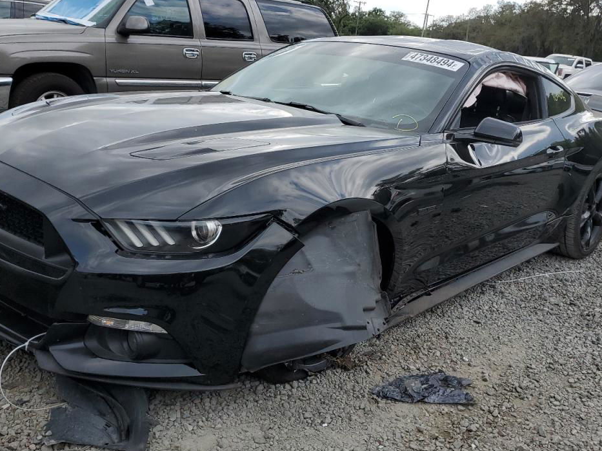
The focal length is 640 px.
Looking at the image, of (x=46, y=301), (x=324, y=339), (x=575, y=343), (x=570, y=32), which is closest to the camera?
(x=46, y=301)

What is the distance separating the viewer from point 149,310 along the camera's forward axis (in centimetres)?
220

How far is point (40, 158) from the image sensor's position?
2.47m

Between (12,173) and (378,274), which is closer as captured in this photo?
(12,173)

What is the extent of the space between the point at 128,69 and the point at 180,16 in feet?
3.18

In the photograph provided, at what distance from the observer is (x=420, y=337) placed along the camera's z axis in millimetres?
3540

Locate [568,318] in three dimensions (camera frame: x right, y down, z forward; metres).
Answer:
(1.67, 0.58, 4.06)

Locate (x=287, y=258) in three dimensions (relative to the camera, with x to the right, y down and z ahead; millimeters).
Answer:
(-51, 122, 2409)

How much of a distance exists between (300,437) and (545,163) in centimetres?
254

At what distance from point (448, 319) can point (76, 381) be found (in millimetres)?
2227

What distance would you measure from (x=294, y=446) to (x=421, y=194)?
4.24 ft

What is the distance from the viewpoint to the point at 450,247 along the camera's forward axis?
3.42m

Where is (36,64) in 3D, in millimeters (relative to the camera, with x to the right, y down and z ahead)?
(-2631, -1608, 6314)

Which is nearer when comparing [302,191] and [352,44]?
[302,191]

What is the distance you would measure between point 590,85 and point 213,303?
7188mm

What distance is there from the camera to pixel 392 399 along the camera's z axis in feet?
9.52

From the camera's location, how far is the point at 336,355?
310cm

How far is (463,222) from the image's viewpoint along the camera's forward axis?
3455mm

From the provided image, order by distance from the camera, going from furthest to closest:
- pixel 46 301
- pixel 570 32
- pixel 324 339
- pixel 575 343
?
pixel 570 32
pixel 575 343
pixel 324 339
pixel 46 301

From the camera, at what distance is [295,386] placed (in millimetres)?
2902

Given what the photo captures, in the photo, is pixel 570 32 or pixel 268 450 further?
pixel 570 32

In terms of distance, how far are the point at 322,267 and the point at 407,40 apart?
2.12 meters

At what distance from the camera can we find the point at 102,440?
231 cm
